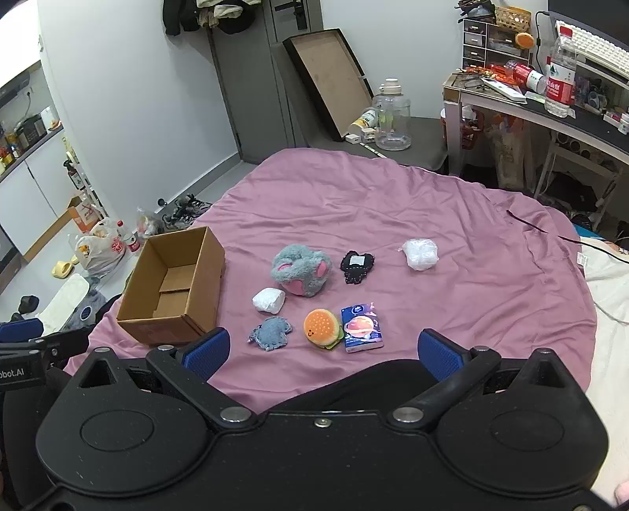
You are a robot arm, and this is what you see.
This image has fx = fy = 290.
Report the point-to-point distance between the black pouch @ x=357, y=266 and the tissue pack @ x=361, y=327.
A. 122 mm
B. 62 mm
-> A
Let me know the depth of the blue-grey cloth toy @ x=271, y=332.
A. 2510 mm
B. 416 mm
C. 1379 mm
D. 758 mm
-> B
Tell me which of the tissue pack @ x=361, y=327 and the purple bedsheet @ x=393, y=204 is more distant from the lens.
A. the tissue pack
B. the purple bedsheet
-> B
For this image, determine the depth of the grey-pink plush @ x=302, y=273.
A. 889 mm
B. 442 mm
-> B
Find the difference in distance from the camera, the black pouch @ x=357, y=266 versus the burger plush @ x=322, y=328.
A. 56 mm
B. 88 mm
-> B
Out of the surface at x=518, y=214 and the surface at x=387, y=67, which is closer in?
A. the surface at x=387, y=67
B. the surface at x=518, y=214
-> B
